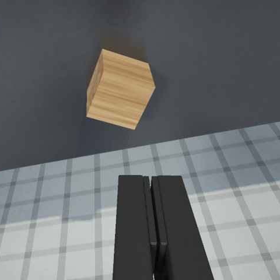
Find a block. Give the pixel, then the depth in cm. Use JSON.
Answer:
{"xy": [119, 89], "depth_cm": 13.5}

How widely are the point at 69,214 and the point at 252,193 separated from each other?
5.44 inches

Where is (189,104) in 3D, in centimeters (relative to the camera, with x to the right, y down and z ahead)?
(2.3, -1.7, 16.8)

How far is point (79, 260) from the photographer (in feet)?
0.771

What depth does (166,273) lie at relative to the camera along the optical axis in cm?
7.6

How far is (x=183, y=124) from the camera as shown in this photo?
0.175 m

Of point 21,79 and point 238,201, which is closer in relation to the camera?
point 21,79

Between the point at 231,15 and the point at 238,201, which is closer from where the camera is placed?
the point at 231,15

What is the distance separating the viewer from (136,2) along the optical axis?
0.446ft

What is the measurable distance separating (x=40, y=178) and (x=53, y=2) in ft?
0.666

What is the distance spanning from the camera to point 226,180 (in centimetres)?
27.5

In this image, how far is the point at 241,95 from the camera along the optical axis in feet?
0.553

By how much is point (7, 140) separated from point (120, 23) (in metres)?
0.081

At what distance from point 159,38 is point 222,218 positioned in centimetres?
14.9

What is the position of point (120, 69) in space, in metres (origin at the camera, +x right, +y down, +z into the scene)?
(-0.008, -0.028, 0.137)

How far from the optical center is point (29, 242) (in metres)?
0.252

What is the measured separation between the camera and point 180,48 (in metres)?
0.150
